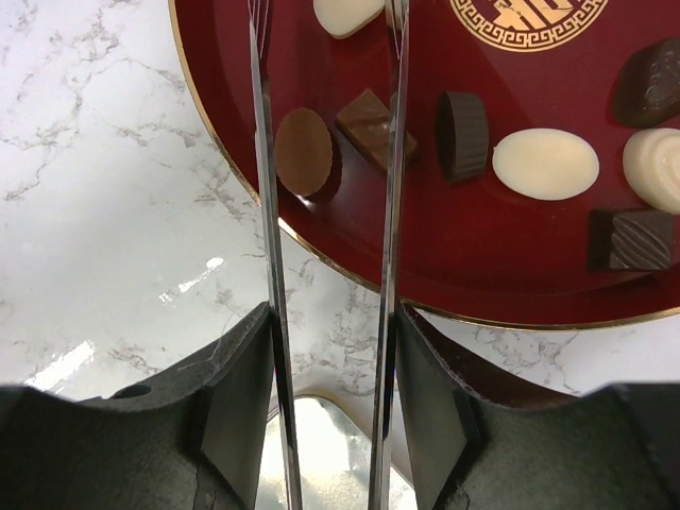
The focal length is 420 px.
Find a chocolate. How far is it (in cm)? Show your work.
Pixel: (648, 87)
Edge pixels: (646, 48), (646, 128)
Apparent size = 128 - 48 = 80 px
Real size ≈ 3.1 cm
Depth = focal length * real size / apparent size = 420 * 3.1 / 80 = 16.3 cm
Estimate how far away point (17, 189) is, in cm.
21.1
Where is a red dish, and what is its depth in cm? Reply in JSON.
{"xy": [492, 255], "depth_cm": 18.0}
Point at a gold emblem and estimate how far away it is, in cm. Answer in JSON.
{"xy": [513, 26], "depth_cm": 17.7}
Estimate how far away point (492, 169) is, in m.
0.179
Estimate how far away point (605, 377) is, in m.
0.183
